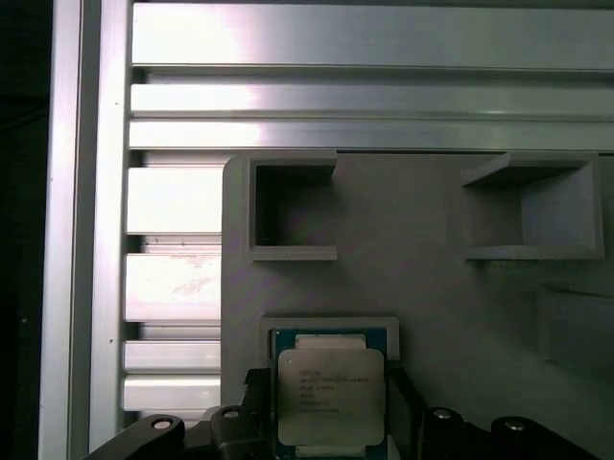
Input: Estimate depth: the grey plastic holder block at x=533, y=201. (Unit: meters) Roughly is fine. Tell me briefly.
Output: Maybe 0.16 m.
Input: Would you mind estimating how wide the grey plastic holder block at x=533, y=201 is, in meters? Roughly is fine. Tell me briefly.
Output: About 0.05 m.
